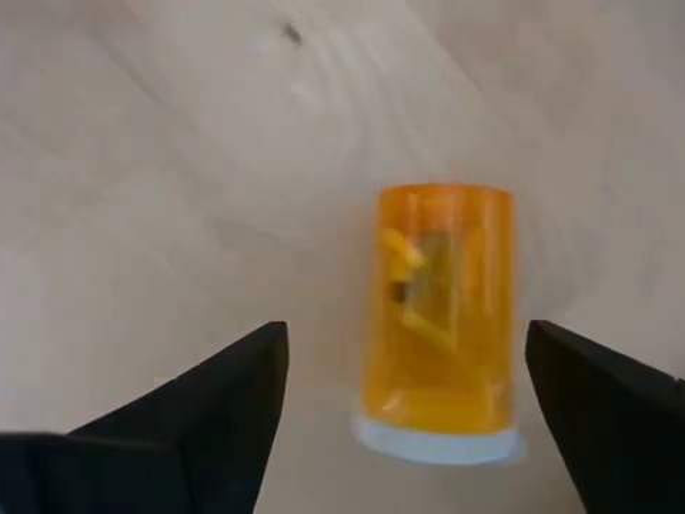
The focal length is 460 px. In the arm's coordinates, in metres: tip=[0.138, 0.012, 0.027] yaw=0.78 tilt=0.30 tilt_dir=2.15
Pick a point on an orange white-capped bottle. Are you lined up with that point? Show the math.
Orange white-capped bottle: at (437, 414)
Where the gripper would land: (396, 322)
Offset right in the picture ≈ 0.011 m
Offset up in the picture ≈ -0.025 m
Picture right, in the arm's axes = (cos(yaw), sin(yaw)) = (cos(0.78), sin(0.78)) = (0.711, 0.703)
Picture up, in the arm's axes = (-sin(yaw), cos(yaw)) = (-0.703, 0.711)
Move = offset right × picture right + offset up × picture up = 0.011 × (0.711, 0.703) + (-0.025) × (-0.703, 0.711) = (0.025, -0.010) m
Target = tip + move = (0.138, 0.012) + (0.025, -0.010) = (0.163, 0.002) m
Length of the move = √(0.025² + (-0.010)²) = 0.027 m
Lined up (within 0.02 m)? 0.027 ≥ 0.02, so no
